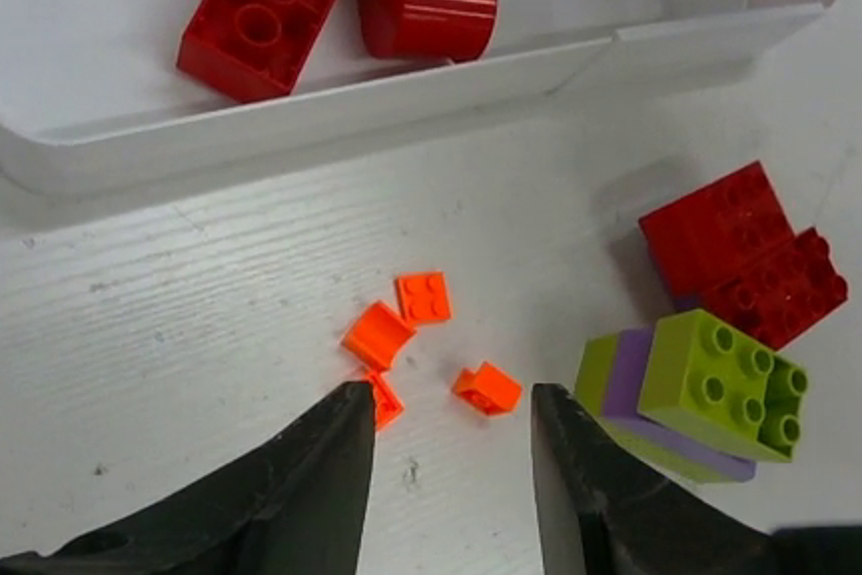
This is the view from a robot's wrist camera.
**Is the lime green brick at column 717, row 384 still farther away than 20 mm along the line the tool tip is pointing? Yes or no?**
Yes.

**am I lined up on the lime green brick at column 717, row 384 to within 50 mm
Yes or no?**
No.

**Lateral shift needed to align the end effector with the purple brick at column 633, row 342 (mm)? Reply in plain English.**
Maybe 52 mm right.

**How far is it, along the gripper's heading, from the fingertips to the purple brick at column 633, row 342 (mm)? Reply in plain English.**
That'd be 73 mm.

